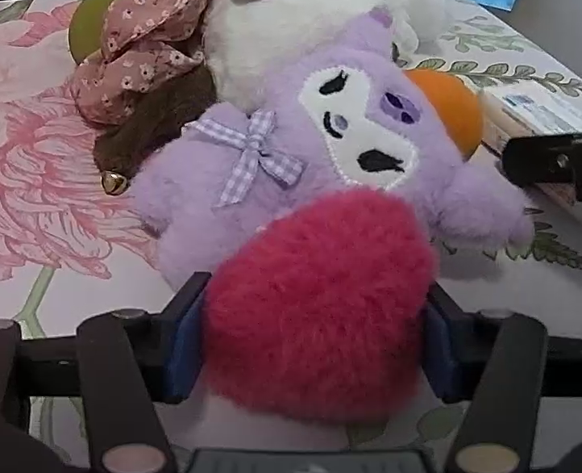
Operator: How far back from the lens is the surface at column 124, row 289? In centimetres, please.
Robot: 17.9 centimetres
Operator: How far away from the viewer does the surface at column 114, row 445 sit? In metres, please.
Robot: 0.068 metres
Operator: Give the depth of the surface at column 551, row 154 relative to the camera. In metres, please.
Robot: 0.193 metres
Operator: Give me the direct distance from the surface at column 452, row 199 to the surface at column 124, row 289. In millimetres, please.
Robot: 102 millimetres
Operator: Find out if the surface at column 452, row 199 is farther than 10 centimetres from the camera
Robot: yes
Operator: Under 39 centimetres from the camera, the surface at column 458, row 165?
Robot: yes
